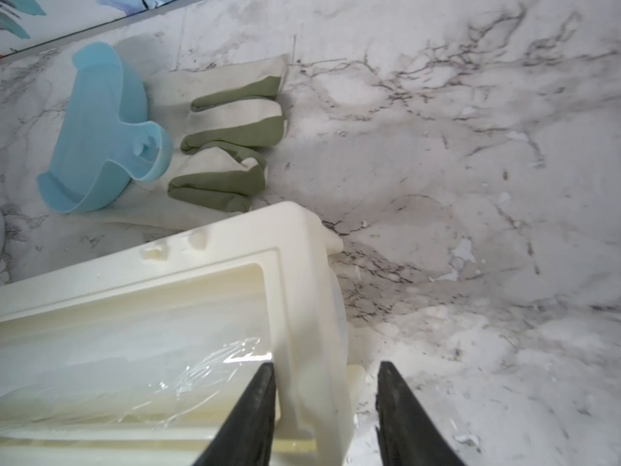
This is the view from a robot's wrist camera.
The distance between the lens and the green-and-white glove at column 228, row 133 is 20.1 cm.
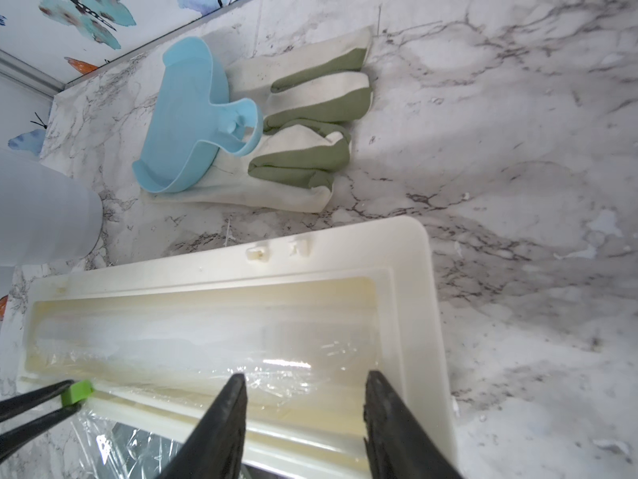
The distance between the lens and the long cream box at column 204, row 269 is 12.6 cm.
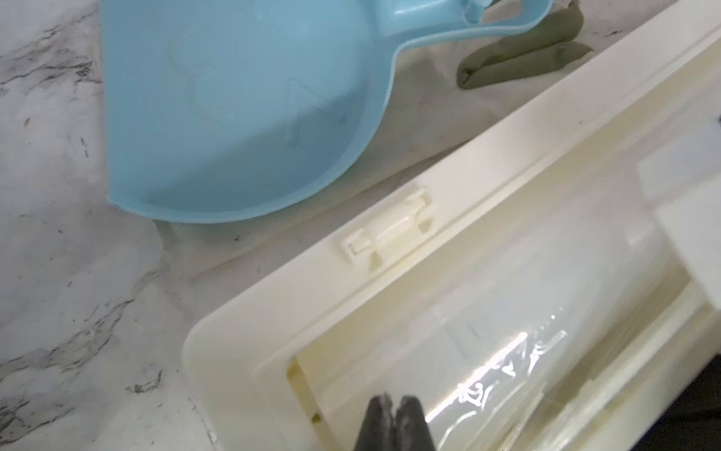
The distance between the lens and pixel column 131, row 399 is 17.1 cm.
